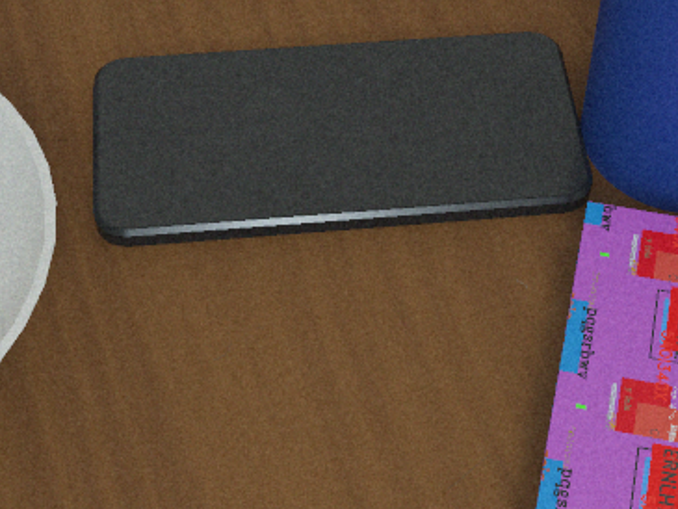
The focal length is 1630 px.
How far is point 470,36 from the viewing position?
1.755ft

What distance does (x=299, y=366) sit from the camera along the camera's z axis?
0.467m

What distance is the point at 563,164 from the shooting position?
50.1 cm

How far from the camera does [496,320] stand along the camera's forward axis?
0.476 metres

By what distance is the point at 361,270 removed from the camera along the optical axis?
19.18 inches

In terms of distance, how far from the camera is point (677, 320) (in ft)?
1.469

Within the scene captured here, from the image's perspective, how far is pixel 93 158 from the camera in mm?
505
